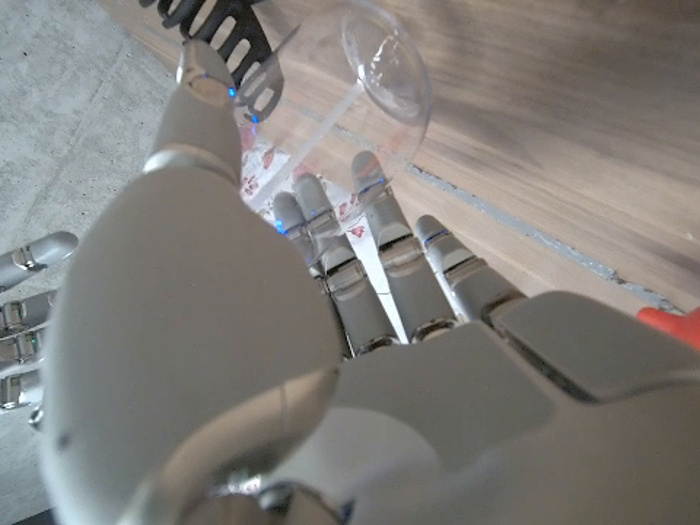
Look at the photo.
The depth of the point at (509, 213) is 23.1 cm.
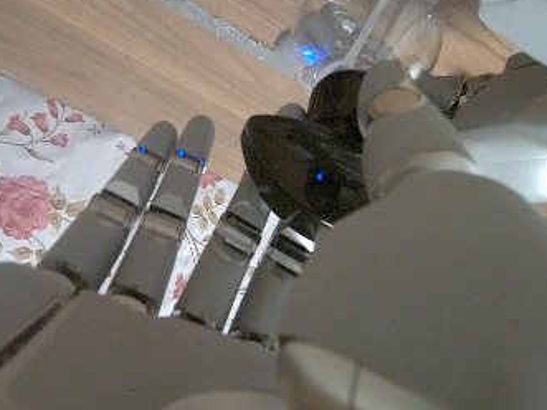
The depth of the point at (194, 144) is 14.5 cm.
